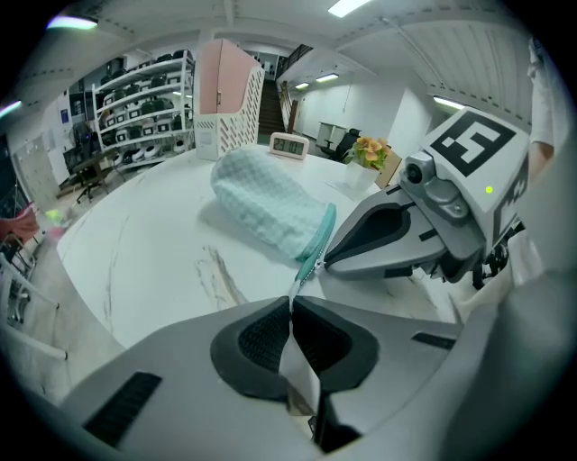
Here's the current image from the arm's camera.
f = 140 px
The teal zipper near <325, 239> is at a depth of 164 millimeters.
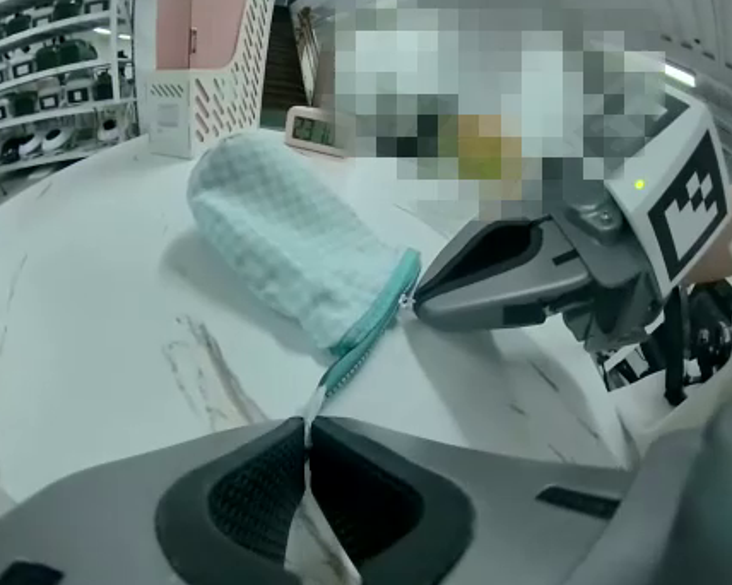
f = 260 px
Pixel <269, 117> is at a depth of 3472 millimeters.
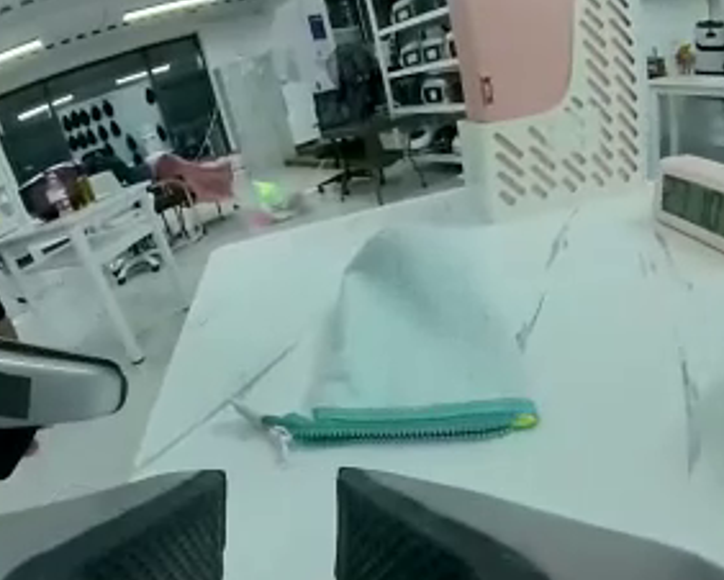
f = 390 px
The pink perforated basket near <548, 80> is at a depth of 424 millimeters.
